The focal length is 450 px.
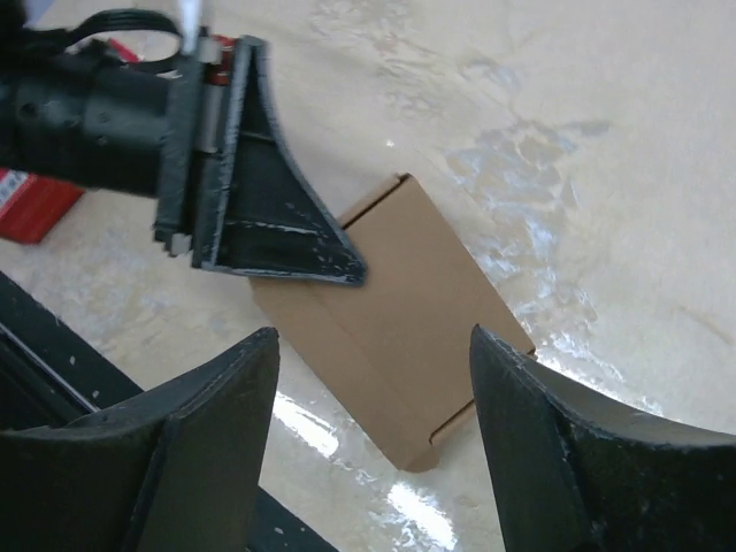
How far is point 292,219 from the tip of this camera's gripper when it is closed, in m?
0.091

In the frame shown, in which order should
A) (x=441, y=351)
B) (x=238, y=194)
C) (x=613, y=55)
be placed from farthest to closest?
1. (x=613, y=55)
2. (x=441, y=351)
3. (x=238, y=194)

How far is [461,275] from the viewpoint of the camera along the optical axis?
9.82 inches

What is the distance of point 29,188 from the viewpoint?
0.362 meters

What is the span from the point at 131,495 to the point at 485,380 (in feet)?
0.305

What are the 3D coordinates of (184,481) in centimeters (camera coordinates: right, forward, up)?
(-3.3, 7.7, -3.4)

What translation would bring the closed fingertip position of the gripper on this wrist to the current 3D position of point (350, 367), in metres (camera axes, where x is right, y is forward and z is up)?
(-0.013, 0.100, -0.028)

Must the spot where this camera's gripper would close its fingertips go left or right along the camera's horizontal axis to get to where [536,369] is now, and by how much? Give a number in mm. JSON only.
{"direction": "right", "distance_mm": 38}

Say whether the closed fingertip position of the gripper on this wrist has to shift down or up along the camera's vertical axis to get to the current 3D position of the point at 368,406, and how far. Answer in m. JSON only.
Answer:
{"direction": "down", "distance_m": 0.052}

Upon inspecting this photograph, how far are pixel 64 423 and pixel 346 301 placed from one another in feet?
0.837

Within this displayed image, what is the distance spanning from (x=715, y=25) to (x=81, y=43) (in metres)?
0.401

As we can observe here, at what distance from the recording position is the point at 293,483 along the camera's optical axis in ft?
0.960

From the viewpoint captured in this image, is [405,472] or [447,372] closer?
[447,372]

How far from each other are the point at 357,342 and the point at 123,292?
0.227 metres

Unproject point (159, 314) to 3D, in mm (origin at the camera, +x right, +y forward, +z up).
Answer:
(-169, 349, -24)

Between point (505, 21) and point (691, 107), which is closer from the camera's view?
point (691, 107)

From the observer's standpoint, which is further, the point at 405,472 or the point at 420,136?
the point at 420,136

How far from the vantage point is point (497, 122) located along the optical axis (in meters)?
0.334

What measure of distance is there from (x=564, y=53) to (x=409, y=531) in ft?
1.155

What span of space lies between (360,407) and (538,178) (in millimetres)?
198

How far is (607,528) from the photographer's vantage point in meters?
0.065

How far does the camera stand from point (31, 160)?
0.186 meters

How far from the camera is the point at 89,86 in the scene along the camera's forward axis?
7.17 inches

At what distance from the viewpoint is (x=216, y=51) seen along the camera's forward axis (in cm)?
18.0

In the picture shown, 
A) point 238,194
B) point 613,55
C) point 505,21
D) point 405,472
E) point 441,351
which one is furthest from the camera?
point 505,21

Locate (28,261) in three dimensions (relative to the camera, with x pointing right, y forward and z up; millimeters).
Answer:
(-306, 392, 19)

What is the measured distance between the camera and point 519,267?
0.301 meters
